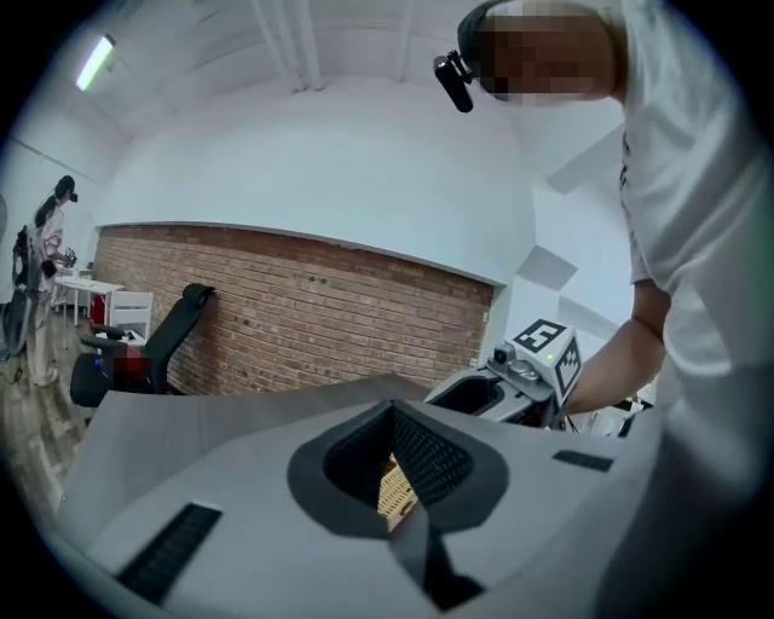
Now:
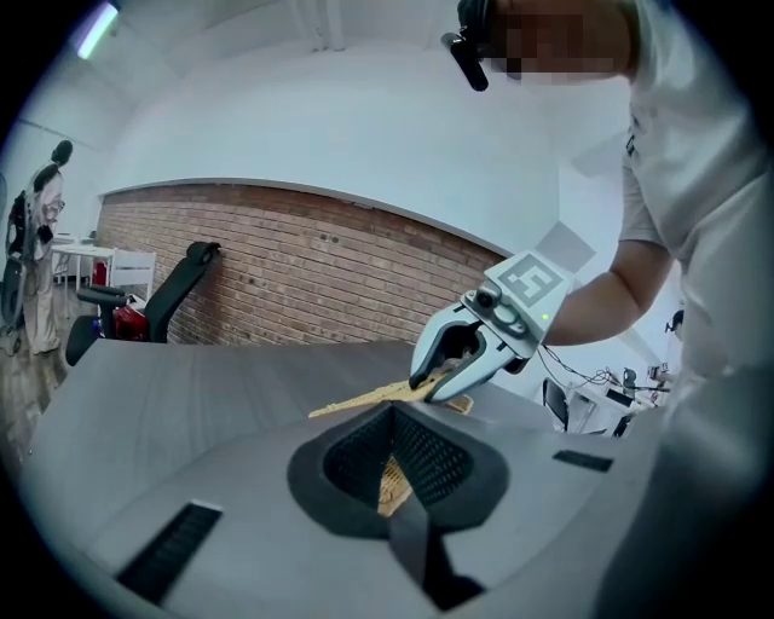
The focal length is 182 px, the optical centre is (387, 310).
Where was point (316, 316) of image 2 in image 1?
[309, 354]
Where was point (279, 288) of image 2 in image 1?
[273, 328]
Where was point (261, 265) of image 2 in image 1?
[255, 307]
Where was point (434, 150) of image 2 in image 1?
[411, 188]
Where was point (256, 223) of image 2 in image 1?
[248, 266]
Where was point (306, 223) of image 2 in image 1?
[295, 265]
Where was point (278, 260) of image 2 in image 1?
[270, 302]
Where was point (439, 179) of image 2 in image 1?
[417, 217]
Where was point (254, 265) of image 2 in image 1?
[248, 307]
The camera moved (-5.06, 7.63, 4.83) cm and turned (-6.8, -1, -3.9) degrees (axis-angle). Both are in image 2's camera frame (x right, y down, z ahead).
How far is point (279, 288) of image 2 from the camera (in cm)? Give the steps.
Match in image 1: (273, 328)
Lens distortion: too large to triangulate
Estimated depth ≈ 98.7 cm
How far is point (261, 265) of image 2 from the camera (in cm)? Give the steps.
Match in image 1: (255, 307)
Lens distortion: too large to triangulate
Estimated depth ≈ 96.2 cm
